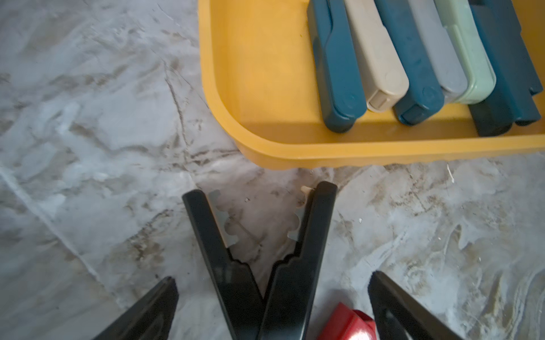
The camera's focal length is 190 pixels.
For a straight-on approach to the shallow mustard-yellow plastic storage tray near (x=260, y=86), shift the end effector 9 mm to the left and 77 mm up.
Only counting the approach direction, the shallow mustard-yellow plastic storage tray is forward of the fingertip plane by 142 mm.
